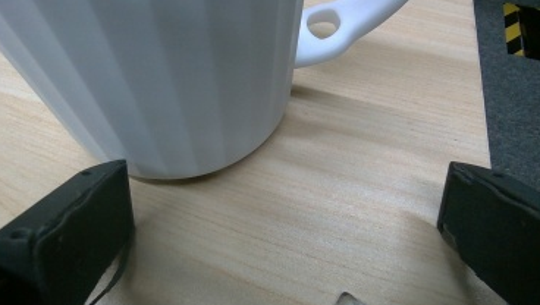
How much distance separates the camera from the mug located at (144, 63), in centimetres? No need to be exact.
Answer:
~6 cm
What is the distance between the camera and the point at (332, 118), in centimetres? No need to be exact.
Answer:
~12 cm
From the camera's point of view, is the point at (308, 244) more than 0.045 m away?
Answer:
yes
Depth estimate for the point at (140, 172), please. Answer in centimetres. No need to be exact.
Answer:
~9 cm
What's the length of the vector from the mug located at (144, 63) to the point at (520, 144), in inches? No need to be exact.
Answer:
~44 in
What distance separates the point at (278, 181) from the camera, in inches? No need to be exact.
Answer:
~4 in
